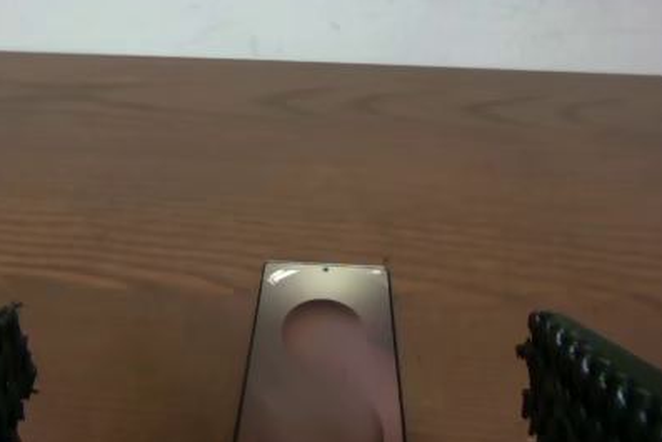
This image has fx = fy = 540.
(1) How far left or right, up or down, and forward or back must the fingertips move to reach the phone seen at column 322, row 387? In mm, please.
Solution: Right: 17 millimetres, down: 154 millimetres, forward: 120 millimetres
